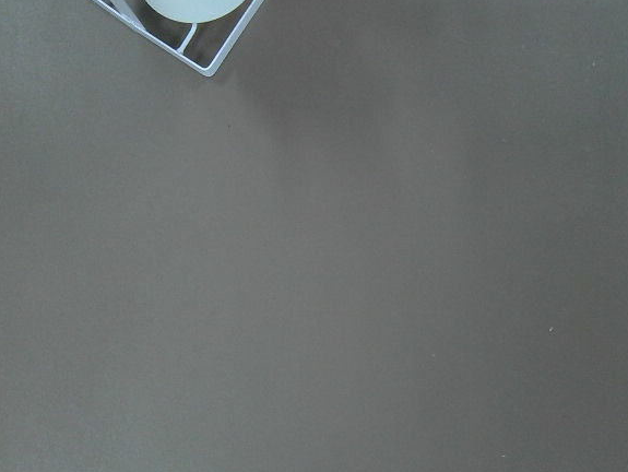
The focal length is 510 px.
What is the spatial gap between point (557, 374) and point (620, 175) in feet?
0.52

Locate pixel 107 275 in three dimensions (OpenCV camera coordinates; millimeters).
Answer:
(-153, 30, 375)

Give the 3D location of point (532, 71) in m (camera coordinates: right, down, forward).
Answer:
(0.166, -0.125, 0.388)

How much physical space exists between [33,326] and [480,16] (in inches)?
16.00

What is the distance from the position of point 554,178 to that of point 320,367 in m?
0.23

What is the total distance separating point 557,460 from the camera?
0.38 metres

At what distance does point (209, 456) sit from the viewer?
1.222 ft

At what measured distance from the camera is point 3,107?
0.38m

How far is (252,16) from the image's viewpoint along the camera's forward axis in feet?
1.26

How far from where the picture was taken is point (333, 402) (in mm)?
376

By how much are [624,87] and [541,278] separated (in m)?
0.16

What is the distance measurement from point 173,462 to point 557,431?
0.943 feet

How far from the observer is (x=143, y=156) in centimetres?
37.9

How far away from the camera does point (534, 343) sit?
38.1cm

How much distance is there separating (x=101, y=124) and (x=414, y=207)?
242mm

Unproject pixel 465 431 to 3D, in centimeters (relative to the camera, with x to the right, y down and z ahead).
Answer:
(11.3, 14.6, 37.8)

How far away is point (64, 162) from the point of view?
0.38m

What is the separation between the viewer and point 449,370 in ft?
1.24
